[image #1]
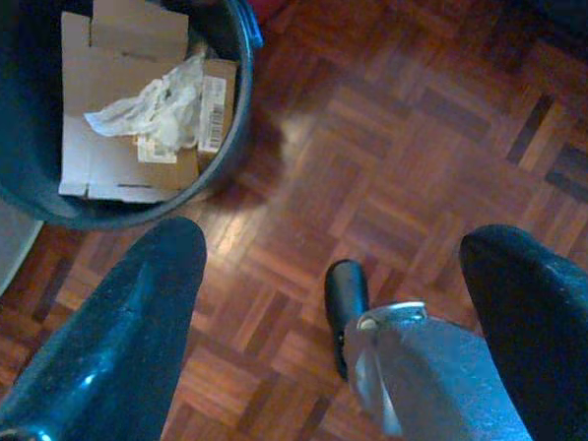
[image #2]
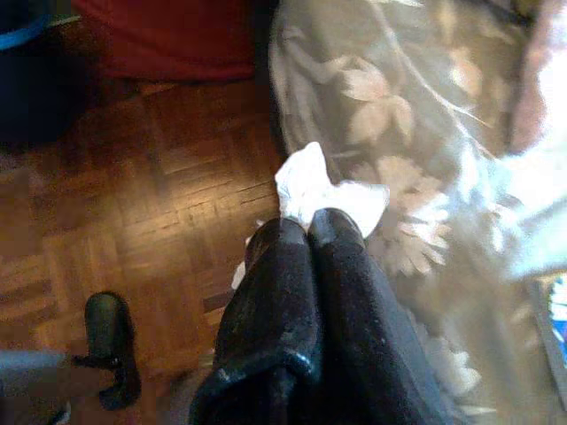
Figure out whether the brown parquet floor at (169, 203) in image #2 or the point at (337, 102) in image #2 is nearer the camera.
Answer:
The point at (337, 102) in image #2 is closer to the camera.
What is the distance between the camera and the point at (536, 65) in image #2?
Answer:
I'd say 0.26 m.
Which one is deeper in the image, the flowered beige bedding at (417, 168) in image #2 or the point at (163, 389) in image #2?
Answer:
The point at (163, 389) in image #2 sits farther back.
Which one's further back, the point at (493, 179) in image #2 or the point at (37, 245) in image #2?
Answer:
The point at (37, 245) in image #2 is deeper.
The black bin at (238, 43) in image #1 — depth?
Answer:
It's 0.40 m away.
